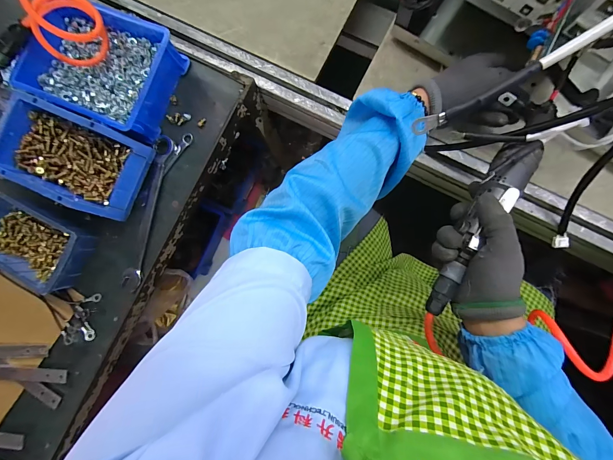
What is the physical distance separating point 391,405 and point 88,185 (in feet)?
1.50

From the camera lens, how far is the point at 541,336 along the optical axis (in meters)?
0.29

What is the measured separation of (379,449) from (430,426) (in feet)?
0.13

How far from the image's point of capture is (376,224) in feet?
1.97

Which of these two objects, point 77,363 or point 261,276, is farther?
point 77,363

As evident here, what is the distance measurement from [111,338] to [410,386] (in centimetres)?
42.6

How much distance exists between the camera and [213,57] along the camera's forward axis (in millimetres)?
445

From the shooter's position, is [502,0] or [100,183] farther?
[100,183]

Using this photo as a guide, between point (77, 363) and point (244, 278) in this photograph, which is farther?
point (77, 363)

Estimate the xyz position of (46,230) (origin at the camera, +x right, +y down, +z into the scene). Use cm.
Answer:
(-39.2, 0.1, 43.1)

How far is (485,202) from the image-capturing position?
29.8 centimetres

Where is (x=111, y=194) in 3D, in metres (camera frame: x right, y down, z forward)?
(-0.273, -0.050, 0.402)

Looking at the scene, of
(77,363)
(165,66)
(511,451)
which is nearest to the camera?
(511,451)

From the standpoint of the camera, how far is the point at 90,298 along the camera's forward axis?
43.5cm

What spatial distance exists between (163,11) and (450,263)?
0.56 meters

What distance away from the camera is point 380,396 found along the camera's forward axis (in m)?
0.22

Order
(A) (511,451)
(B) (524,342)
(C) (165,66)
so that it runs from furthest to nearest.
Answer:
(C) (165,66)
(B) (524,342)
(A) (511,451)

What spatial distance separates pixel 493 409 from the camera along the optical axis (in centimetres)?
22.0

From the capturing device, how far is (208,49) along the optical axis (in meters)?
0.45

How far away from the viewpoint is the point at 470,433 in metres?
0.19

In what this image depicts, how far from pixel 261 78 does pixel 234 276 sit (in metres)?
0.34

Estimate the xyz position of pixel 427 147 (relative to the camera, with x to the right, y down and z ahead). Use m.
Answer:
(0.173, -0.119, 0.416)

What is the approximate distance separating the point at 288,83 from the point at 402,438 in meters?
0.44
